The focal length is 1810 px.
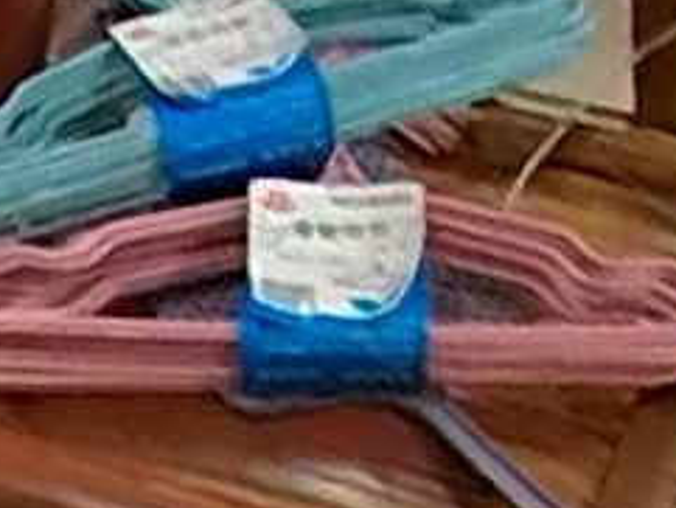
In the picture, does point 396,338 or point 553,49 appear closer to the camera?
point 396,338

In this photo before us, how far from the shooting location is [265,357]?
65.4cm

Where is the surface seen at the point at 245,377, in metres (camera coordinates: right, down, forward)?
(-0.034, 0.045, 0.661)

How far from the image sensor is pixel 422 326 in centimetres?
65.8

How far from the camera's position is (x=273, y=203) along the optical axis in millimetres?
694

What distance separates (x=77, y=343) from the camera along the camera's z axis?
672mm

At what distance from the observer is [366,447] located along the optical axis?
0.657m

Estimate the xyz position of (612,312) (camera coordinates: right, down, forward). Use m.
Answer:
(0.103, 0.022, 0.679)

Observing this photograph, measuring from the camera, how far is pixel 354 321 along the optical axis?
654 mm

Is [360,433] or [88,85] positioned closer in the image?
[360,433]

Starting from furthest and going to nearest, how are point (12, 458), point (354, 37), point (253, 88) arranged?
point (354, 37) → point (253, 88) → point (12, 458)

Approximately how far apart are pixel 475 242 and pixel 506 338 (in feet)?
0.209

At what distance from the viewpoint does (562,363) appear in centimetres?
66.3

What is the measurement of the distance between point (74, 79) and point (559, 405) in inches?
9.70

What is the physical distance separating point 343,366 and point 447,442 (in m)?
0.047

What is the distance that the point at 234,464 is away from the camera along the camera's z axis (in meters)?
0.654

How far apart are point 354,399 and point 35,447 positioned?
11.8cm

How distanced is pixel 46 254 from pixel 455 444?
0.177 m

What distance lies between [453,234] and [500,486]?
121 millimetres

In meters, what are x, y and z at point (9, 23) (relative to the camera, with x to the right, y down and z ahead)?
(-0.135, -0.095, 0.743)

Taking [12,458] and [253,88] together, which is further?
[253,88]

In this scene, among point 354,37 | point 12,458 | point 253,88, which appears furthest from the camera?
point 354,37

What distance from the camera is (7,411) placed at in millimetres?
665
